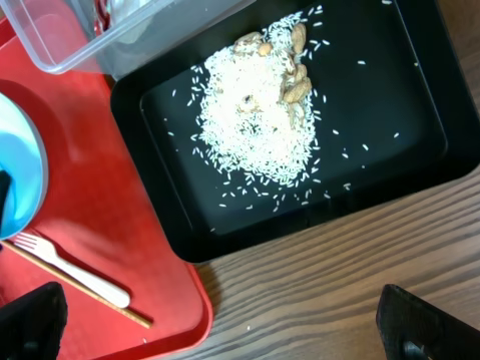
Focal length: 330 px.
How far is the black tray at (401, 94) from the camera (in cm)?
26.6
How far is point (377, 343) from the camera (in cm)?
31.6
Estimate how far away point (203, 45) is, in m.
0.29
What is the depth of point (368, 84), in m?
0.28
